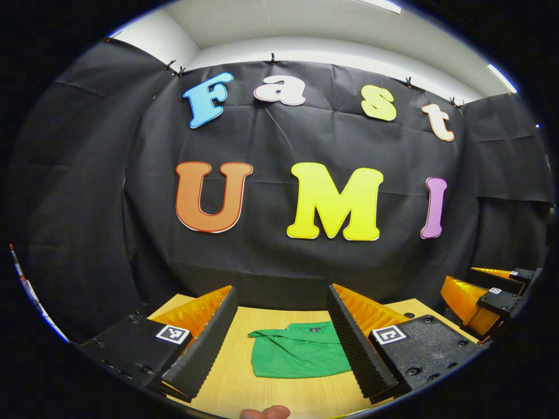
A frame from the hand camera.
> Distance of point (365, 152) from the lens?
Roughly 61.7 cm.
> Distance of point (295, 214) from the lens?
Roughly 63.0 cm.
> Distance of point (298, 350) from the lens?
Roughly 39.1 cm.
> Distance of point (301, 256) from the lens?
Roughly 62.2 cm.
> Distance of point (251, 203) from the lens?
Roughly 64.6 cm.
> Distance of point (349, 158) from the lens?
Roughly 62.2 cm.
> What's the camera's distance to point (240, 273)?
Roughly 63.7 cm.
